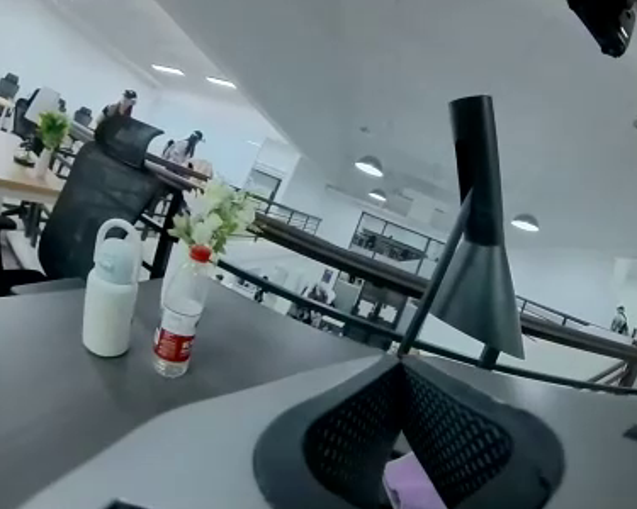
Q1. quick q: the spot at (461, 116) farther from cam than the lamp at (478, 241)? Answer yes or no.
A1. No

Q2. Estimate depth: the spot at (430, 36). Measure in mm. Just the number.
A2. 2086

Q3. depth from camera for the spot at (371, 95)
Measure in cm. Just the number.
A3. 365.3

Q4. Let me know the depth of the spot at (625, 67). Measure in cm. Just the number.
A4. 83.5

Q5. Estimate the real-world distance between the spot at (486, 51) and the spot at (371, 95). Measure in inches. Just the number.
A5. 81.1

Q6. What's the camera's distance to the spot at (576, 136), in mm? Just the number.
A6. 1973

